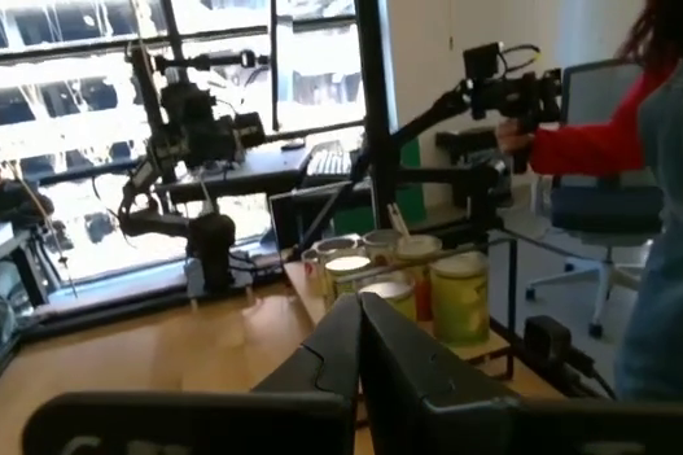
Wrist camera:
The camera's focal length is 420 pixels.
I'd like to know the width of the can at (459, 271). 6.0 cm
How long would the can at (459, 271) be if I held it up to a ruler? 10.4 cm
